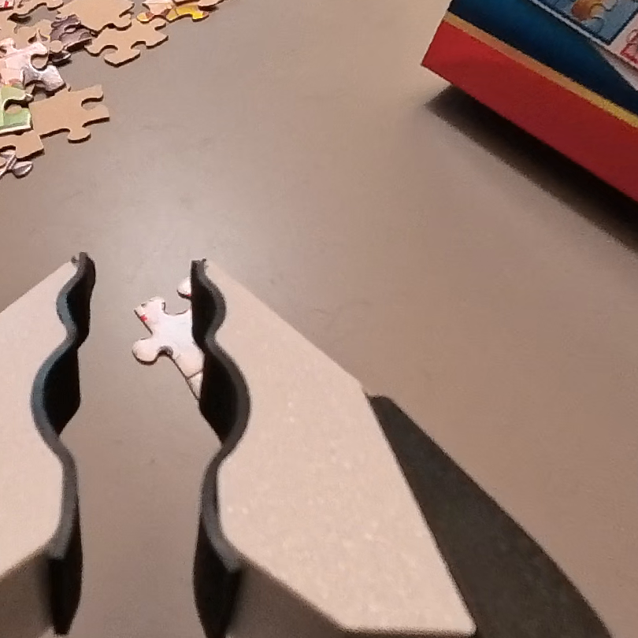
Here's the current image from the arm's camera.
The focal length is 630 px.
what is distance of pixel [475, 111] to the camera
31.9 centimeters

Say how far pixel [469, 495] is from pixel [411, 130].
24.8 centimeters

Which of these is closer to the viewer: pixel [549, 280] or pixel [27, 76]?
pixel [549, 280]

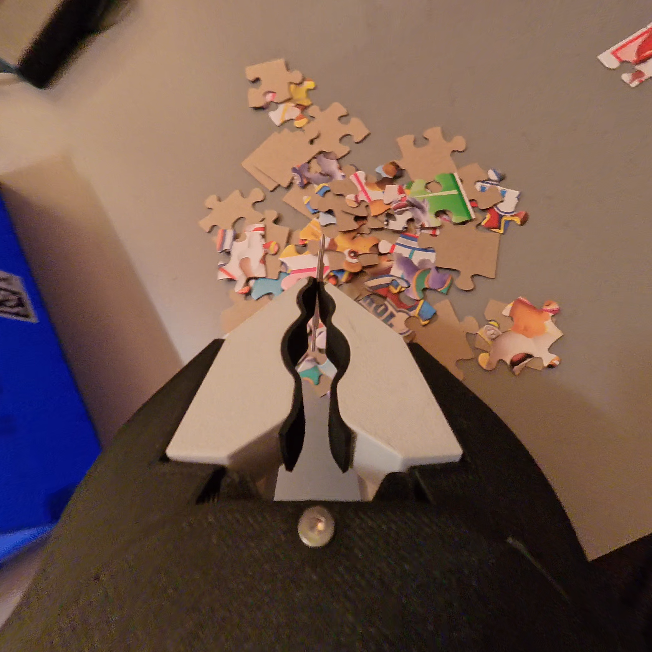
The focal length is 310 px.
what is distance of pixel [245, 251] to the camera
21.3 centimeters

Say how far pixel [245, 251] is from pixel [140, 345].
9.9 centimeters

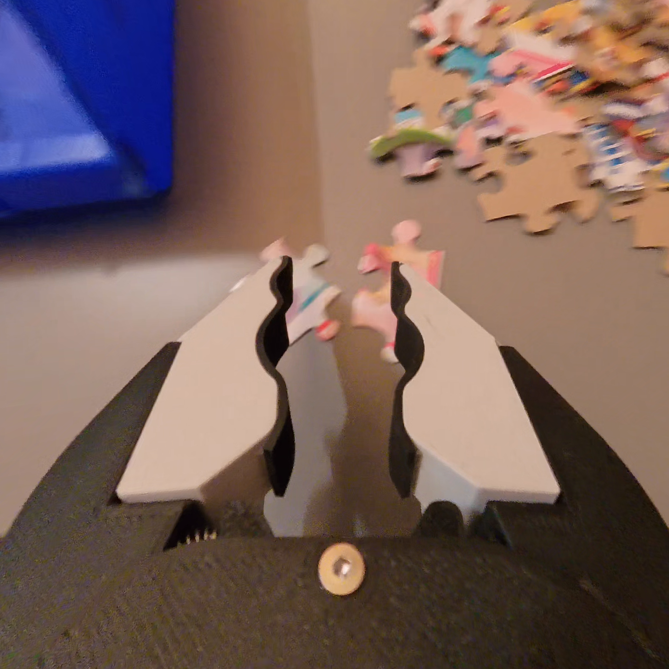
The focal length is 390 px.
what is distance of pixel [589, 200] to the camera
16.5 centimeters

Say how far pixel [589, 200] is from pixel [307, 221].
12.8 centimeters

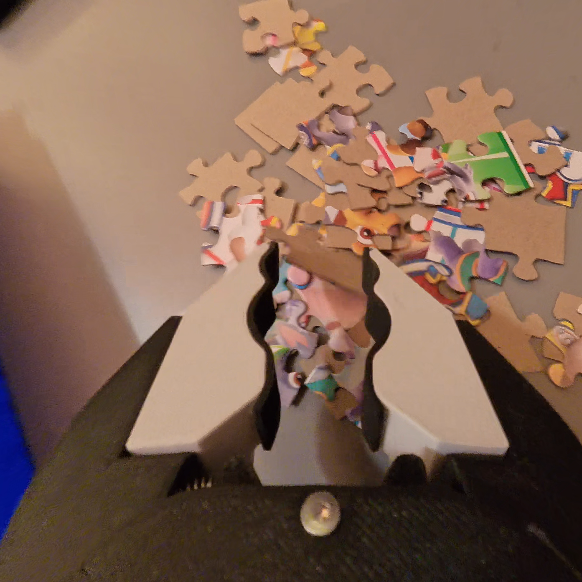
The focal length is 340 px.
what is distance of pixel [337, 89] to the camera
19.7 centimeters

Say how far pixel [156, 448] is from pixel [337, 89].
20.6 centimeters

